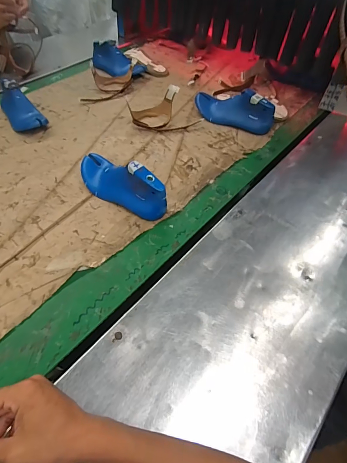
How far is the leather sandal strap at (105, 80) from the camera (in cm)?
97.1
